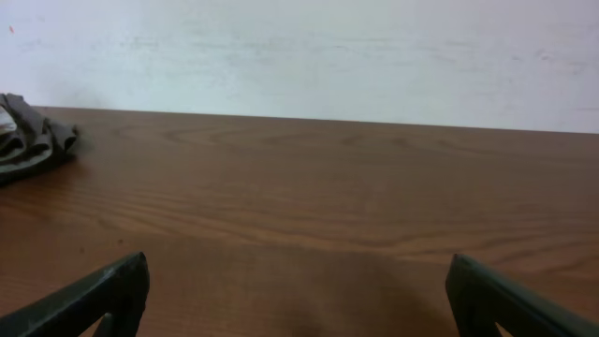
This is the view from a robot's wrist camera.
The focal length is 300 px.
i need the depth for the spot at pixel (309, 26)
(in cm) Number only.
53.5
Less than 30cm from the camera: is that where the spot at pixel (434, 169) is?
No.
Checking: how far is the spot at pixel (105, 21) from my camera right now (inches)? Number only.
23.0
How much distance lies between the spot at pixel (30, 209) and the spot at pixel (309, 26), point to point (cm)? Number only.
49.6
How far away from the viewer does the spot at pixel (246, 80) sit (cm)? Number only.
60.3
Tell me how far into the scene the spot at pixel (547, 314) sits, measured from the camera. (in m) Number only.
0.061
